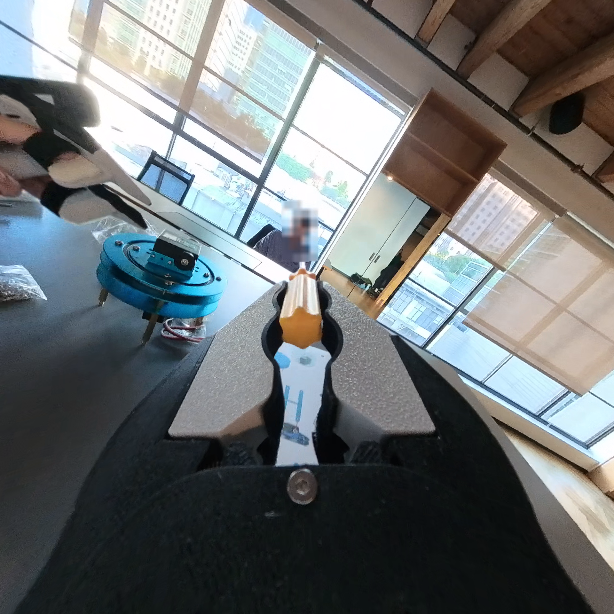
Input: Distance between the surface at <267, 179> and the surface at <590, 436> please
Answer in a sentence.
Output: The surface at <267, 179> and the surface at <590, 436> are 676.1 cm apart.
Input: How far is the surface at <590, 436> from me, looking through this camera? Answer in a sentence.
Output: From the viewpoint of this photo, the surface at <590, 436> is 444.8 cm away.
Input: 600 cm — is the surface at <267, 179> closer than that to the camera? Yes or no?
Output: Yes.
Input: How far would I have to move to get from the surface at <262, 186> to the surface at <334, 412> in a straight line? Answer in a sentence.
Output: Measured in 3D, the distance from the surface at <262, 186> to the surface at <334, 412> is 376.4 cm.
Input: Say whether the surface at <95, 344> is located less than 10 cm from the camera that shot this. Yes or no?
Output: No.
